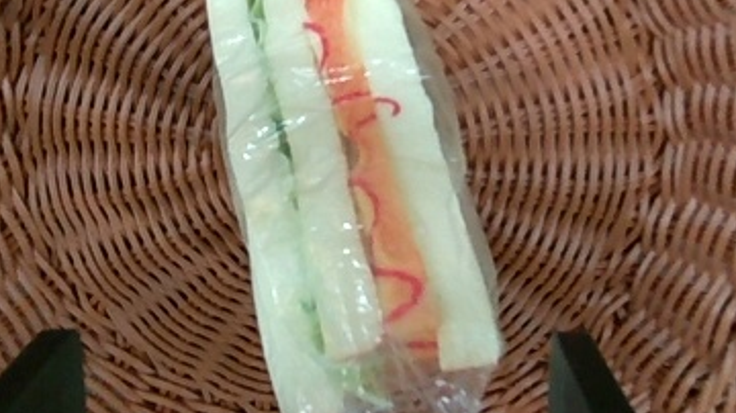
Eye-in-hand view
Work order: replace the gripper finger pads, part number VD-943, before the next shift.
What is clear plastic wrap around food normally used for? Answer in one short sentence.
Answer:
It is used to keep food fresh and clean.
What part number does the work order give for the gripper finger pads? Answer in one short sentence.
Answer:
The part number is VD-943.
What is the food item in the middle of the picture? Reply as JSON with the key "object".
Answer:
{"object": "sandwich"}
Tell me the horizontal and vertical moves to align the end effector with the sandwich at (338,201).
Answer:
right: 0.3 cm and up: 2.9 cm
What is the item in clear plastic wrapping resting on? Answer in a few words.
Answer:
A brown woven wicker surface
